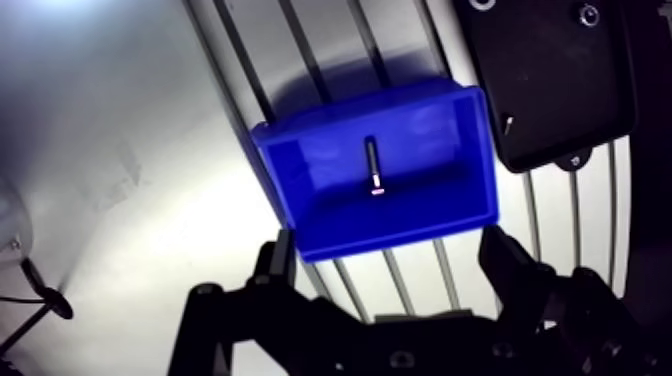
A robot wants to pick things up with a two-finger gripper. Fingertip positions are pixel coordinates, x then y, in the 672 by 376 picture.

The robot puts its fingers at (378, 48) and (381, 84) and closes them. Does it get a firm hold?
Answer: No

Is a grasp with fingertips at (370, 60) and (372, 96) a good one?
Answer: No

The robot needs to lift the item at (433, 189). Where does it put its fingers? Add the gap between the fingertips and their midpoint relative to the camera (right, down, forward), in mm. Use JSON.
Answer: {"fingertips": [[366, 84], [384, 122]], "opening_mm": 30, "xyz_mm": [38, -62, 264]}

